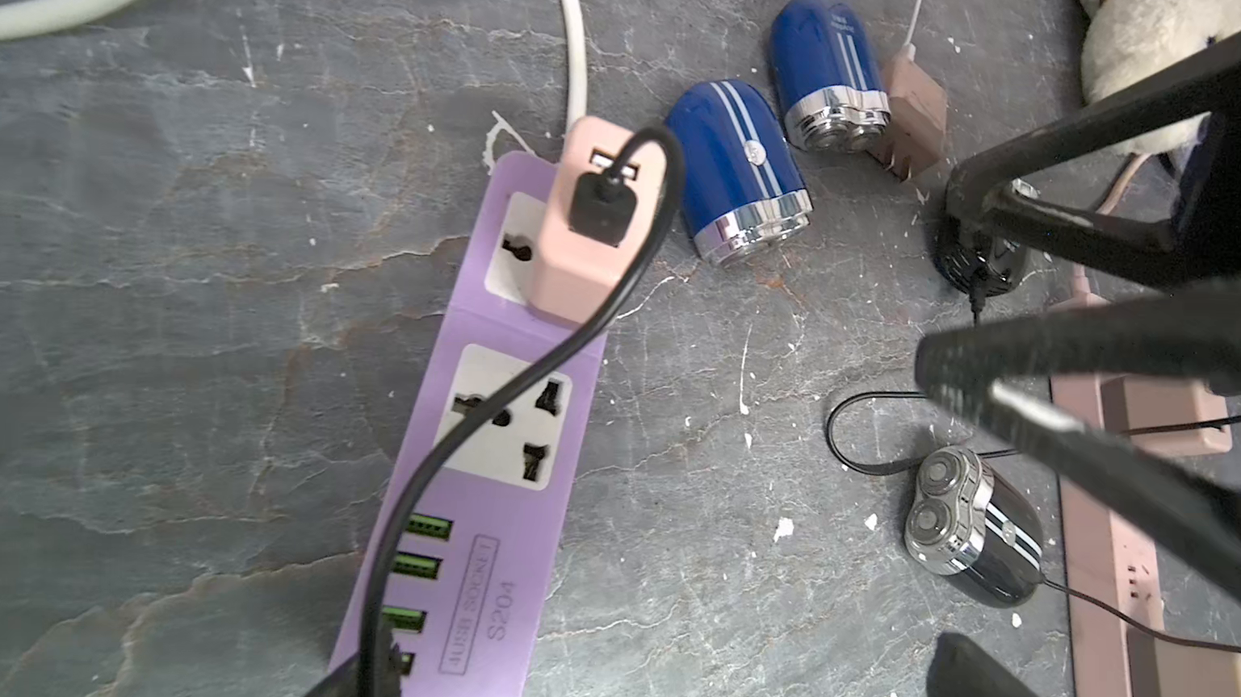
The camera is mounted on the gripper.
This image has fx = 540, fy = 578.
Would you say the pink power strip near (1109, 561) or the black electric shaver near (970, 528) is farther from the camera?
the pink power strip
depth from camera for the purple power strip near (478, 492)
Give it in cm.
15.1 centimetres
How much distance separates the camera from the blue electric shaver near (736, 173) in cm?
21.8 centimetres
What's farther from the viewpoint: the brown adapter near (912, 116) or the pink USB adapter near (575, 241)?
the brown adapter
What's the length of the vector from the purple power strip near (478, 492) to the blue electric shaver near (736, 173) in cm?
14.9 centimetres
